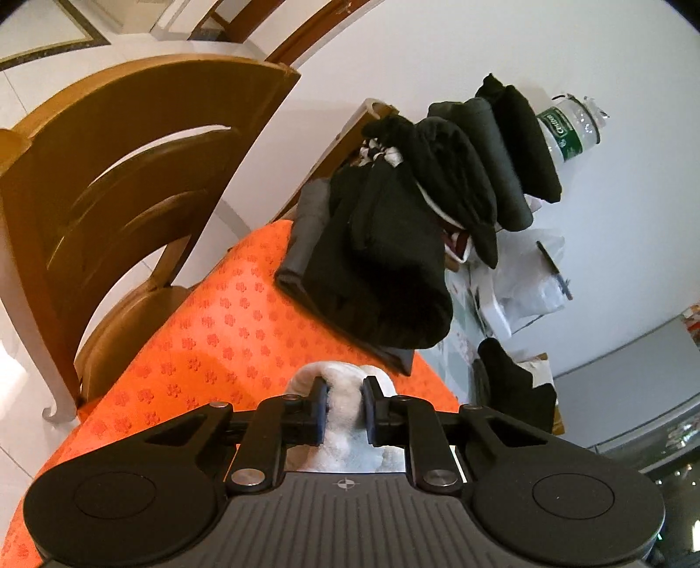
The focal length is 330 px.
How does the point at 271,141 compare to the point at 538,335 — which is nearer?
the point at 271,141

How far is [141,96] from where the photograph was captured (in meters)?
0.183

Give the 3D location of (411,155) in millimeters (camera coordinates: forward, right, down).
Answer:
(426, 93, -213)

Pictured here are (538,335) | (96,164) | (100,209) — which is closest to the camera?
(96,164)

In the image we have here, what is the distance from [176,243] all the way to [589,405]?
5.913ft

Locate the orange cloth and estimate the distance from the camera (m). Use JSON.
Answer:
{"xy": [210, 332], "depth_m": 0.266}

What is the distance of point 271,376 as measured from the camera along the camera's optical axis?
29.8cm

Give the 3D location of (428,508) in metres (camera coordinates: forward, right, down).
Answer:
(0.055, 0.016, 0.040)

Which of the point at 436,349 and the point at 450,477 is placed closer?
the point at 450,477

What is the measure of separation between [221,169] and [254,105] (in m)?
0.114

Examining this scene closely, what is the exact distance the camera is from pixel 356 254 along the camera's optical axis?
330 millimetres

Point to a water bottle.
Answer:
(569, 127)

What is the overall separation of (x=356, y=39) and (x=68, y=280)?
1.102 meters

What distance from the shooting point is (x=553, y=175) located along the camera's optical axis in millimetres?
406

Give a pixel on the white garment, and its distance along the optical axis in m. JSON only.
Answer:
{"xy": [346, 393], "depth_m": 0.121}

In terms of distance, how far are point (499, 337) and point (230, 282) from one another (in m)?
0.870

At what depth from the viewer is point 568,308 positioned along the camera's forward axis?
127.3 cm

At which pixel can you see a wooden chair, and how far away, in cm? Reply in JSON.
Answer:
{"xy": [114, 192], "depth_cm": 24.8}

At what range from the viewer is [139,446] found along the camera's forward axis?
6.7 centimetres

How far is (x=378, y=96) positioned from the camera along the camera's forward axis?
37.40 inches

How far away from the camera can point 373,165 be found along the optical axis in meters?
0.400
